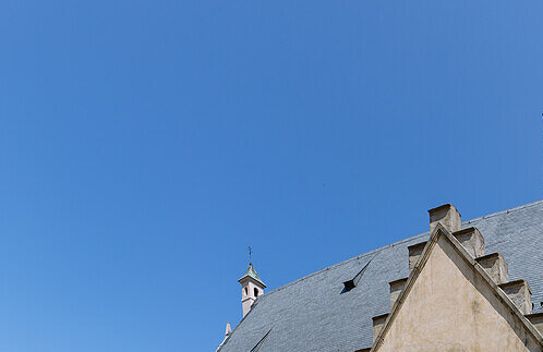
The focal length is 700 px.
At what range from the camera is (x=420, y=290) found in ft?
60.8

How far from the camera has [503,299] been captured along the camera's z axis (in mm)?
16781

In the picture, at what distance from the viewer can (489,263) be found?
689 inches

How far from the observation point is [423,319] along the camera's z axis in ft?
60.1

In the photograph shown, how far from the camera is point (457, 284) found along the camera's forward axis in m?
17.8

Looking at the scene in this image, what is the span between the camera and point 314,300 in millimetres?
36638

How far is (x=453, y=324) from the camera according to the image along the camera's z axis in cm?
1770

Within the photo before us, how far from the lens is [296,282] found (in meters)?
41.0

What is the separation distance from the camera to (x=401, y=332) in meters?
18.6
